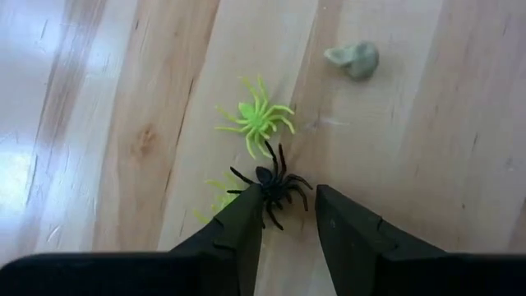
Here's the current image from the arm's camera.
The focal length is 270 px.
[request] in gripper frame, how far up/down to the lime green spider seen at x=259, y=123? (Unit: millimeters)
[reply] The TCP, moving up or down in the tool frame to center on the lime green spider seen at x=259, y=123, needs to go 27 millimeters up.
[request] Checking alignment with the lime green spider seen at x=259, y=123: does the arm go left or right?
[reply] With respect to the fingers, the lime green spider seen at x=259, y=123 is located on the left.
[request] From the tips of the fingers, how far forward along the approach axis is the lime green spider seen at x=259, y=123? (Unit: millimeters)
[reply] The fingertips would draw level with the lime green spider seen at x=259, y=123 after a forward move of 13 millimeters.
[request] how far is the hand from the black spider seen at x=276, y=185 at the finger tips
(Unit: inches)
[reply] Measured at the fingertips, my distance to the black spider seen at x=276, y=185 is 0.3 inches.
